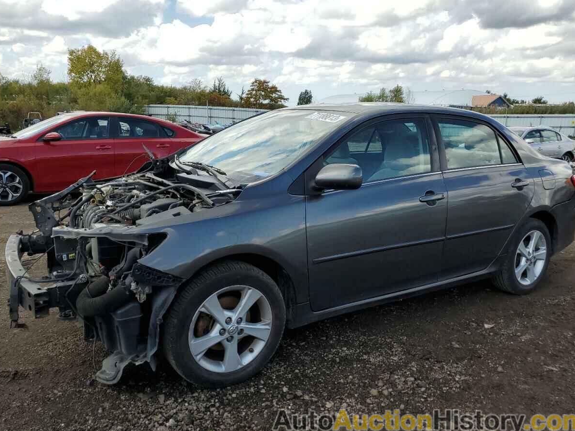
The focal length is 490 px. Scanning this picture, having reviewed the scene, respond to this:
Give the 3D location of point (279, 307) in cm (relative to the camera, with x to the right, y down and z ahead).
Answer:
(-5, 57, 299)

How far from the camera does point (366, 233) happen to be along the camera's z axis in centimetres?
326

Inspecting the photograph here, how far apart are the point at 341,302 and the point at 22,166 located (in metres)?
6.77

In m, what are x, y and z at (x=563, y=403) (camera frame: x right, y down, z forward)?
(1.61, 1.10, 2.80)

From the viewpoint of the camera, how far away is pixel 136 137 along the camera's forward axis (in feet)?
29.0

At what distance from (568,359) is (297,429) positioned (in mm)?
2047

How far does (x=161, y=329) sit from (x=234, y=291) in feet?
1.50

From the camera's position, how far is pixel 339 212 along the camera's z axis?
316cm

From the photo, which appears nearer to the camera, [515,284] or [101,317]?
[101,317]

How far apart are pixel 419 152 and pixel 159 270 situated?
7.10 feet

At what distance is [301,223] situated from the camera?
303cm

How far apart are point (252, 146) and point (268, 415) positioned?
76.8 inches

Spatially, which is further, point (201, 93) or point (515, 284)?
point (201, 93)

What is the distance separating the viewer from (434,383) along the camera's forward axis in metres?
2.99

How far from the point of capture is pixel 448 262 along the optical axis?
12.4 feet

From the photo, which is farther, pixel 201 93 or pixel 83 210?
pixel 201 93

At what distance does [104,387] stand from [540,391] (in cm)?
262

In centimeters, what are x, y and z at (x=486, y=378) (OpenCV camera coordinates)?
(126, 103, 305)

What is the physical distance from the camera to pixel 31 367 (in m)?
3.12

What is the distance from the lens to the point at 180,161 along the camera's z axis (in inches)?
162

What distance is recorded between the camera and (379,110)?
3.65 metres

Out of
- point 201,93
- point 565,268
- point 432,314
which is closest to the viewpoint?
point 432,314

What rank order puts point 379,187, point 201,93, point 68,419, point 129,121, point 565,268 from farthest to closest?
point 201,93 → point 129,121 → point 565,268 → point 379,187 → point 68,419
